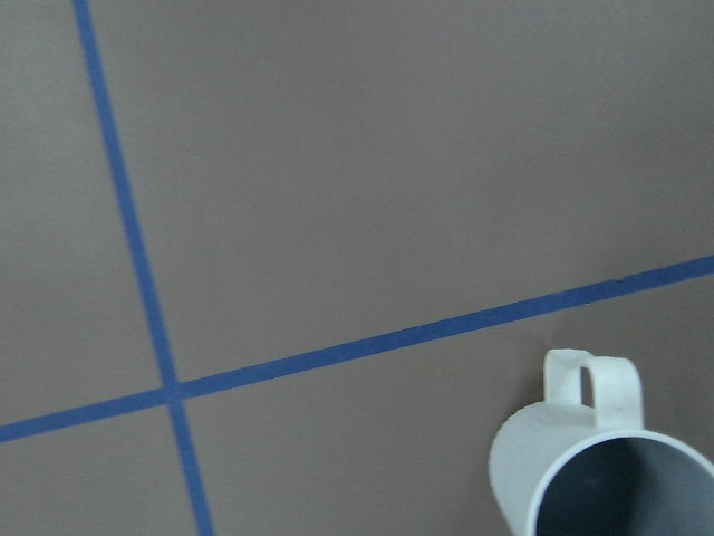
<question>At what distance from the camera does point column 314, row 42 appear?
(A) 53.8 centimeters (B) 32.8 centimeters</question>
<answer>B</answer>
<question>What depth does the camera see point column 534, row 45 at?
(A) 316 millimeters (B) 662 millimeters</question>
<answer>A</answer>
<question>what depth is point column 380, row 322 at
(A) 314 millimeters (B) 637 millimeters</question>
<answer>A</answer>
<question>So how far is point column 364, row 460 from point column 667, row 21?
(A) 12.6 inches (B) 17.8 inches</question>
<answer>A</answer>
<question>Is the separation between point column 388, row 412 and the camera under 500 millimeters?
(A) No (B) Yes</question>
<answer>B</answer>
